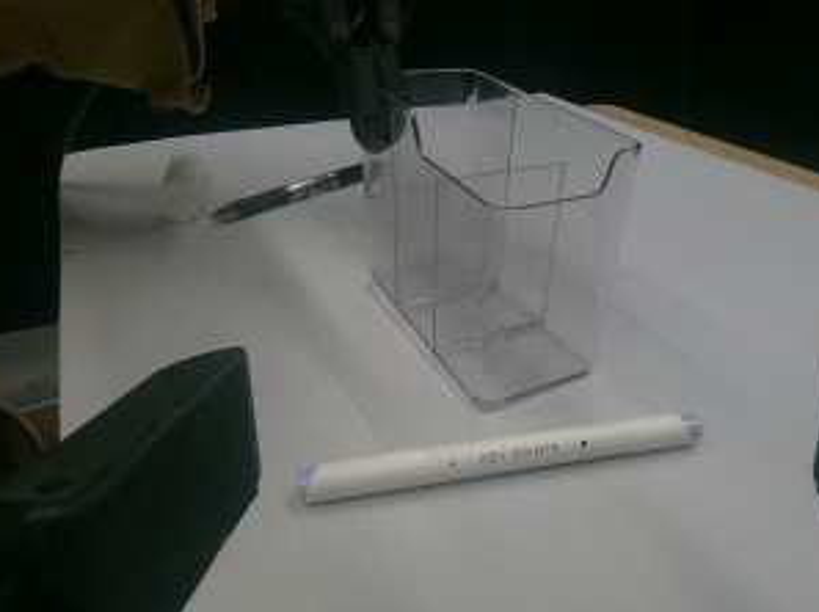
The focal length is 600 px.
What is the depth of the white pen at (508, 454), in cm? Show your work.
Physical size: about 14.4 cm
Edge pixels: (300, 487), (698, 425)
Apparent size = sqrt((698 - 300)^2 + (487 - 425)^2) = 403 px
Depth = focal length * physical size / apparent size = 600 * 14.4 / 403 = 21.4 cm
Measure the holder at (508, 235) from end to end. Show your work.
Physical size: about 12.6 cm
Edge pixels: (452, 376), (517, 91)
Apparent size = sqrt((517 - 452)^2 + (376 - 91)^2) = 292 px
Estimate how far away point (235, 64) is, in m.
0.923
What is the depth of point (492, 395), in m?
0.244
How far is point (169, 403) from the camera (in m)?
0.070
